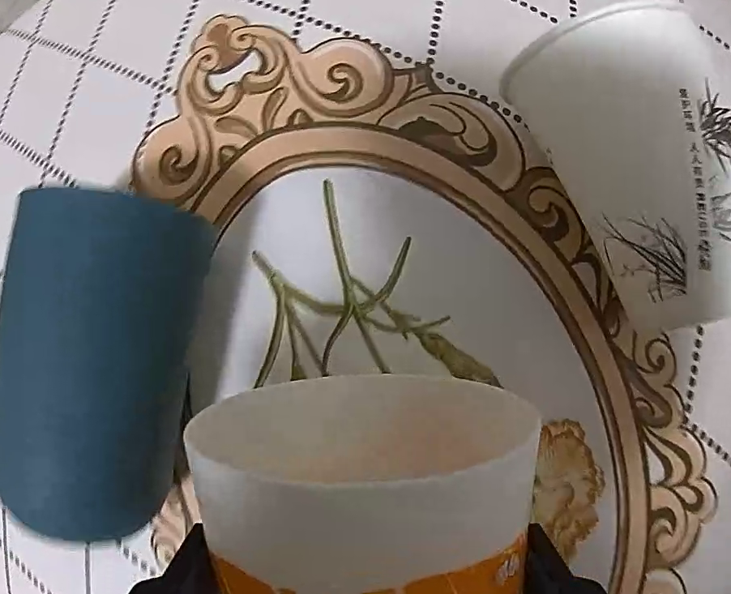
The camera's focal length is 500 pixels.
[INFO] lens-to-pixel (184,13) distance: 22.9 cm.
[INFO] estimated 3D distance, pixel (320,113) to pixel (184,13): 11.3 cm.
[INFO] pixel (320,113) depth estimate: 20.7 cm.
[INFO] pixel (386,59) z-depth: 20.8 cm.
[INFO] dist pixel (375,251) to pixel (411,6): 12.8 cm.
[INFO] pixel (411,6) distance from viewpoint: 21.3 cm.
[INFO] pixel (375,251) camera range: 19.5 cm.
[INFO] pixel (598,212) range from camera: 14.4 cm.
